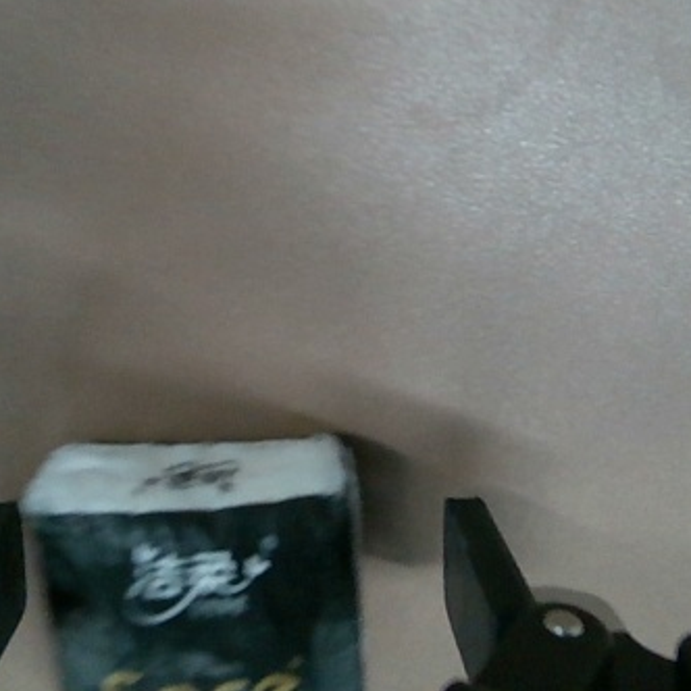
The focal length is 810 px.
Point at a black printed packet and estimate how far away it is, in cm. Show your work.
Position in the image: (192, 585)
Opposite edges: (45, 591), (359, 579)
Span in the image = √((359 - 45)² + (591 - 579)²) = 314 px
Physical span ≈ 5.0 cm
Distance from the camera = focal length × physical span / span in the image = 810 × 5.0 / 314 = 12.9 cm
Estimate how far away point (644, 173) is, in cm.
14.0
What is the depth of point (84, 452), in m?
0.14
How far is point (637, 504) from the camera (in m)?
0.15
